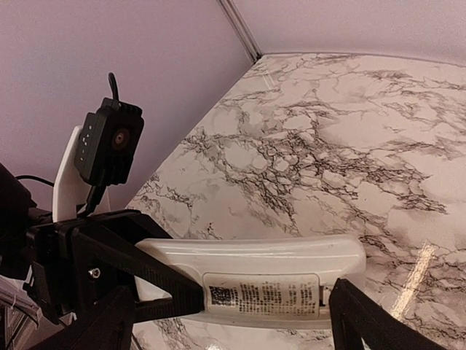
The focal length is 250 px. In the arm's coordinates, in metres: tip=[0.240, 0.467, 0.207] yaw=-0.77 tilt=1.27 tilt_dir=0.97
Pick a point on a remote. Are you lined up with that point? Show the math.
Remote: at (255, 273)
Spot straight below the gripper: (252, 307)
Gap right in the picture ≈ 0.007 m
Gap up in the picture ≈ 0.013 m
Picture right, in the arm's axes = (cos(yaw), sin(yaw)) = (cos(-0.77), sin(-0.77)) = (0.718, -0.696)
Picture up, in the arm's axes = (-sin(yaw), cos(yaw)) = (0.696, 0.718)
Move = gap right · picture right + gap up · picture up = 0.007 · (0.718, -0.696) + 0.013 · (0.696, 0.718) = (0.014, 0.004) m
Target = tip + move = (0.240, 0.467) + (0.014, 0.004) = (0.254, 0.471) m
Distance to move = √(0.014² + 0.004²) = 0.015 m
Lined up (within 0.02 m)? 0.015 < 0.02, so yes
